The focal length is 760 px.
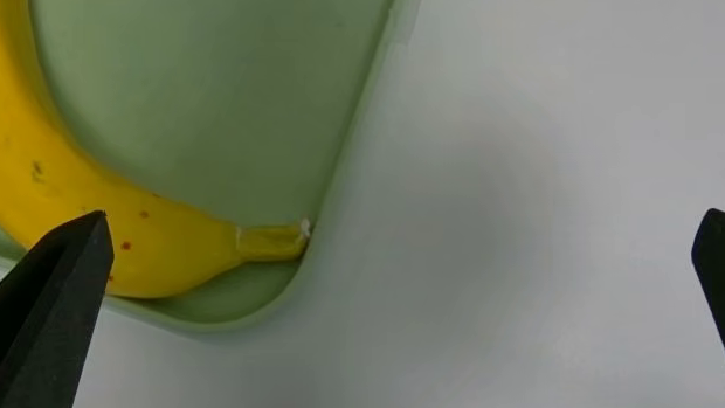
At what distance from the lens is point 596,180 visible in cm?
24.1

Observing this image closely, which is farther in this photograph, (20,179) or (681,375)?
(681,375)

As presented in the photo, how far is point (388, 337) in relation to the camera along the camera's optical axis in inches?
9.26

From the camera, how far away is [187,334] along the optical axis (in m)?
0.238

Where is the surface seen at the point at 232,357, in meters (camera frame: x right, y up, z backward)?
(-0.042, -0.049, -0.236)

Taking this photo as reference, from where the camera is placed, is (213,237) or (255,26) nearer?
(213,237)

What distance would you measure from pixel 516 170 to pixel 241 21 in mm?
101

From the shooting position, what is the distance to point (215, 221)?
0.226 m

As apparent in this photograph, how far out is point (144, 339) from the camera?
0.238 m

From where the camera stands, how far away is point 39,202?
0.683 ft

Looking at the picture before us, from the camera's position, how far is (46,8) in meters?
0.256

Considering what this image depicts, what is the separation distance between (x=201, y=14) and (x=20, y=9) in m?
0.056

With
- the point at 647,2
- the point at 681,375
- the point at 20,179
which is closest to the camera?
the point at 20,179

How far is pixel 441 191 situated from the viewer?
0.795ft

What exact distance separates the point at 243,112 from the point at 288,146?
0.061ft

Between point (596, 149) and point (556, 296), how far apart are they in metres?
0.048

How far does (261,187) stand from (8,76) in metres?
0.080

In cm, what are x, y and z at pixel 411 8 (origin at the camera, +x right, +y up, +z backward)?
(1.5, 6.3, -25.3)

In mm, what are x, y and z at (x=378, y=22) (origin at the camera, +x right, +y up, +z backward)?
(5, 58, -251)

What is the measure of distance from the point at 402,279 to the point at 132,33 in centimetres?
12.1

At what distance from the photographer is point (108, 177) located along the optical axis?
0.711 feet

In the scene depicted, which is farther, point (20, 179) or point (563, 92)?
point (563, 92)

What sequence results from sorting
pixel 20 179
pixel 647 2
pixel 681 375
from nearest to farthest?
pixel 20 179
pixel 681 375
pixel 647 2
